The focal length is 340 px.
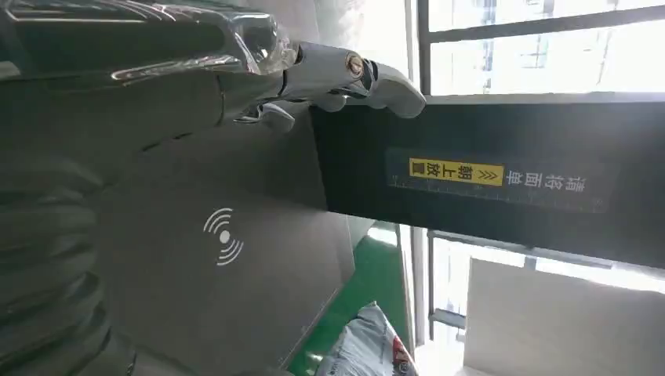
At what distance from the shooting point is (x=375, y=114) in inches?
15.13

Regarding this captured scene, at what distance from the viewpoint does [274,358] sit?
428 mm

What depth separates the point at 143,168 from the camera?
0.251m

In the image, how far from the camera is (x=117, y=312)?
0.234 m
